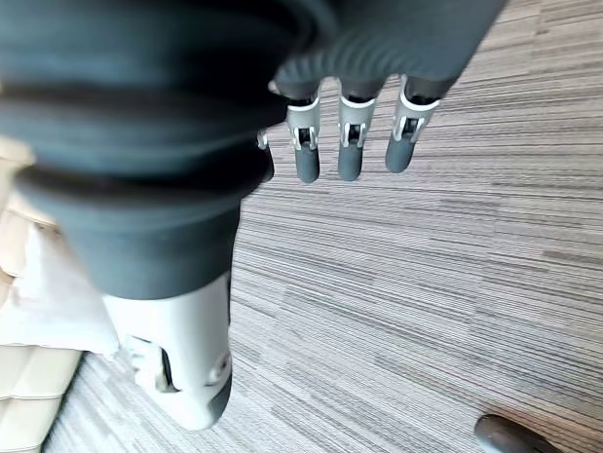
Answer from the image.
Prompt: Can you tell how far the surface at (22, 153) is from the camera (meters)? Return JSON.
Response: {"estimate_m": 1.428}

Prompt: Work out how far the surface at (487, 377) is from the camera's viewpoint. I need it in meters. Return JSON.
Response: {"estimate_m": 0.598}

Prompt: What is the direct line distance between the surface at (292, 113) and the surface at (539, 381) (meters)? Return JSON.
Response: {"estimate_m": 0.694}

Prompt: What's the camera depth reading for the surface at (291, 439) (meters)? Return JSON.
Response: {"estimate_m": 0.738}

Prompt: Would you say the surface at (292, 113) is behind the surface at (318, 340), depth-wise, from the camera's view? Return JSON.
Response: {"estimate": false}

